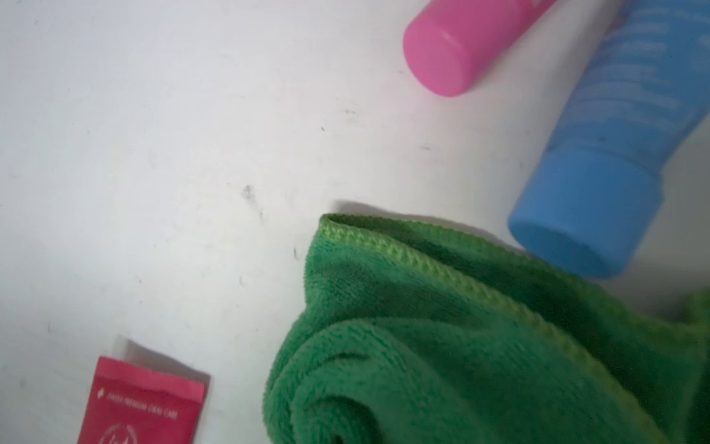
How much distance separates the camera from the blue tube at pixel [635, 127]?
Approx. 8.8 cm
How much distance separates the camera from the point at [394, 222]?
Approx. 11.0 cm
How much distance separates the camera from the point at [513, 162]?
Approx. 11.3 cm
How much distance separates the camera from the pink tube at pixel [484, 15]?
Approx. 10.0 cm
How much distance separates the camera from the point at [647, 127]?
Approx. 8.8 cm
How much distance separates the camera from the point at [29, 166]?
Approx. 15.2 cm
Distance between the pink tube at pixel [484, 15] and the blue tube at pixel [635, 127] please
Approx. 5.0 cm
Tell me how far into the scene the point at [88, 310] sits, measured from the camera.
Approx. 12.9 cm
